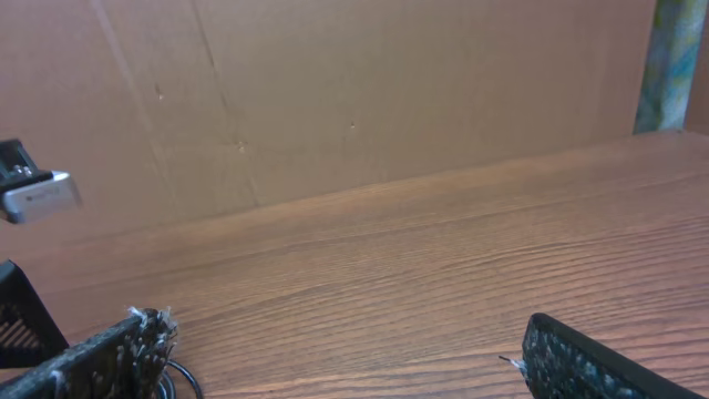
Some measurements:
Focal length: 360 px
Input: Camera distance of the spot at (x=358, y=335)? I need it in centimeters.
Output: 33.3 centimeters
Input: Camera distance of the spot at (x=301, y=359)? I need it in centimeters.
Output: 32.0 centimeters
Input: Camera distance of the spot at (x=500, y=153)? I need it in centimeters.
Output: 62.2 centimeters
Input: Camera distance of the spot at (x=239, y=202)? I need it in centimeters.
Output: 64.8 centimeters
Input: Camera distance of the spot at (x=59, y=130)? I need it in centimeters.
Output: 58.4 centimeters
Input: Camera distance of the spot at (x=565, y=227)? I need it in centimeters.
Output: 41.6 centimeters
